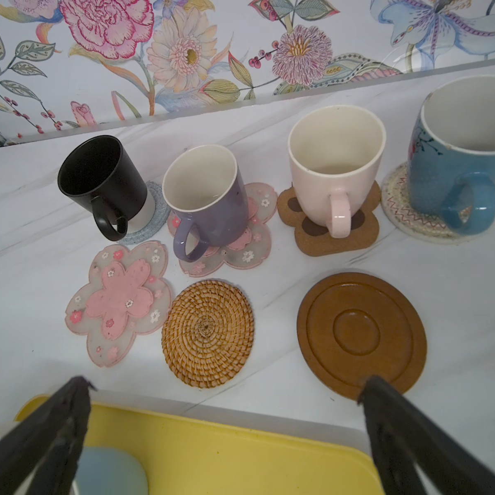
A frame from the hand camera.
true width of the rattan coaster at x=209, y=325:
4.0 inches
the pink flower coaster at x=116, y=310 physical width:
5.7 inches
breadth of the matte black mug at x=110, y=177:
2.9 inches
more distant of the pink flower coaster at x=116, y=310 / the blue mug at x=487, y=117:
the pink flower coaster
viewer distance to the rattan coaster at x=209, y=325:
12.1 inches
Euclidean distance the rattan coaster at x=209, y=325 to the matte black mug at x=110, y=177:
7.5 inches
